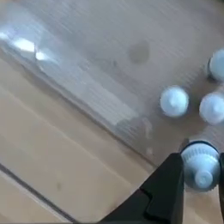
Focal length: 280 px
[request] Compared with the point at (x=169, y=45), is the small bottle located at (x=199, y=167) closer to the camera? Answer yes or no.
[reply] yes
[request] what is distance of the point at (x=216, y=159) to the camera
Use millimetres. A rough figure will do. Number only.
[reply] 98
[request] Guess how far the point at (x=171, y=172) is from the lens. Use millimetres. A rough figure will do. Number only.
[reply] 83
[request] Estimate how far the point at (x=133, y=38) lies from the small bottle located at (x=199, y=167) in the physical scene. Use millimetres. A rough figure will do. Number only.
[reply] 137
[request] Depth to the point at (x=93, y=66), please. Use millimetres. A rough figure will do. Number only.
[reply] 218
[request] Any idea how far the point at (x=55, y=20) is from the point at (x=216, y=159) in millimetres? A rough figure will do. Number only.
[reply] 172
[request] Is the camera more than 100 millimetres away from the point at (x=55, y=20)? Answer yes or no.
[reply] yes
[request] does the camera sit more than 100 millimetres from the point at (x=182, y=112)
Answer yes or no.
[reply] yes
